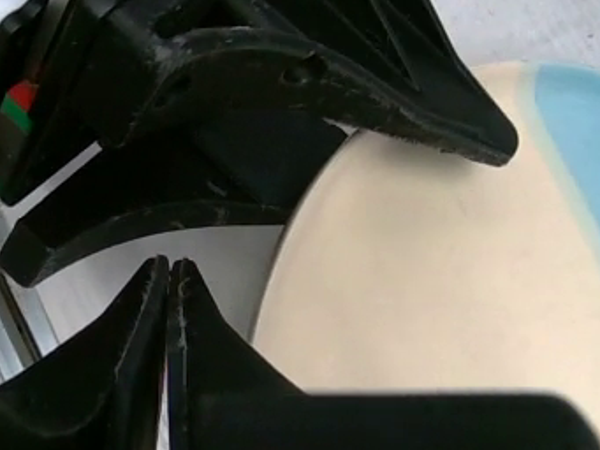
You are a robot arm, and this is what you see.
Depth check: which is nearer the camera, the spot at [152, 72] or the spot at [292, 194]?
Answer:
The spot at [152, 72] is nearer the lens.
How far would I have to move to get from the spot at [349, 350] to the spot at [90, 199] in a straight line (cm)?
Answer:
approx 7.4 cm
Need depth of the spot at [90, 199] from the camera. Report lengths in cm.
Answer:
It's roughly 15.4 cm from the lens.
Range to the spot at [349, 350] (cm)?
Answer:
It's roughly 17.6 cm from the lens.
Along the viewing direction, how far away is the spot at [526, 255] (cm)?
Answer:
Close to 20.8 cm.
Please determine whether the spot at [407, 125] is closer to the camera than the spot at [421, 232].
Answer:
yes
